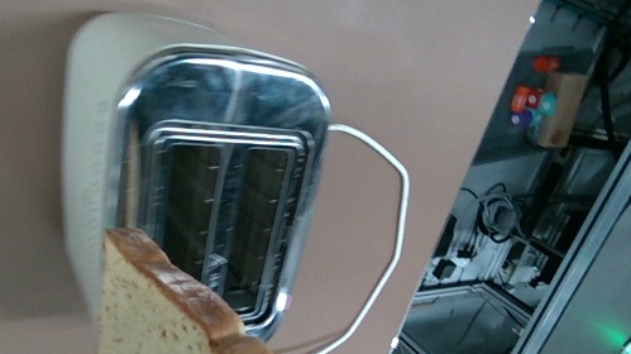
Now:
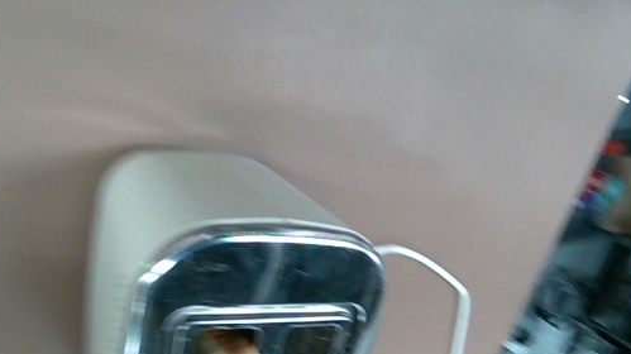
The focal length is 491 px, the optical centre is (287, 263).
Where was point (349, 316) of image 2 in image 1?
[300, 143]
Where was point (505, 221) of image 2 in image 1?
[439, 106]
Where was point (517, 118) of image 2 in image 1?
[449, 2]
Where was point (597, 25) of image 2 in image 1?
out of view
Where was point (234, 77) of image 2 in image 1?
out of view
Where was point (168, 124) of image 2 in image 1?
out of view
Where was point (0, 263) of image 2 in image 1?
out of view
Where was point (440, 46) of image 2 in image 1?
out of view
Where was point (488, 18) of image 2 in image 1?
out of view
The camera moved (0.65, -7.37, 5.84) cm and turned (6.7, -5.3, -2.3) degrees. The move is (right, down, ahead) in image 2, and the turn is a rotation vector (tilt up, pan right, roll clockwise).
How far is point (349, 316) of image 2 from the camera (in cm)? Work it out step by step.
Match in image 1: (300, 143)
Lens distortion: small
Corrected for the turn = (300, 143) rotated by (-6.7, 5.3, 2.3) degrees = (349, 203)
Disparity in y = 203 - 316 = -113 px
Pixels from centre = 203 - 263 = -60 px
Depth = (focal length * move down - pixels from centre * move ahead) / disparity = (491 * (-7.37) - (-60) * 5.84) / (-113) = (-3618.67 - (-350.4)) / (-113) = -3268.27 / (-113) = 28.9 cm
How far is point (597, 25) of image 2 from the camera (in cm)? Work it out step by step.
Match in image 1: out of view, so can't triangulate
Depth: about 50.6 cm
